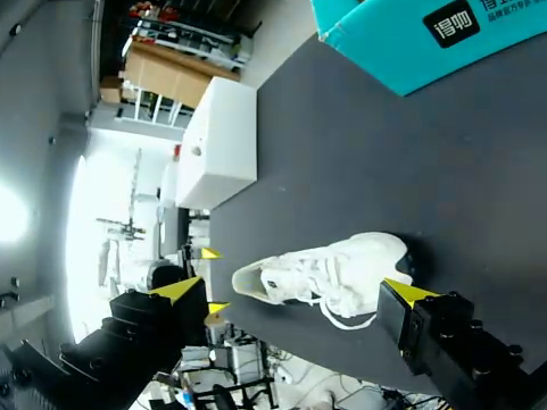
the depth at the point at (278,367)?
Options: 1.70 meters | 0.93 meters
1.70 meters

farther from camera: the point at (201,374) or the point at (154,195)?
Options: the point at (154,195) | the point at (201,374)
the point at (154,195)

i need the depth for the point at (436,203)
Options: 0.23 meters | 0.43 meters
0.23 meters

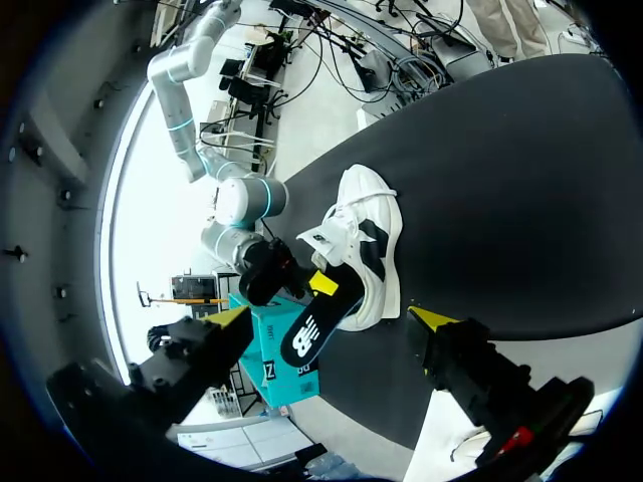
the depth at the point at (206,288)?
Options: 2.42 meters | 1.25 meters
2.42 meters

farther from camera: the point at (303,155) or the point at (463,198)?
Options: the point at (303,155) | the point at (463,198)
the point at (303,155)

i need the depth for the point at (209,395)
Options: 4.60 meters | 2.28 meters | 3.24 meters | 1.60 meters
2.28 meters

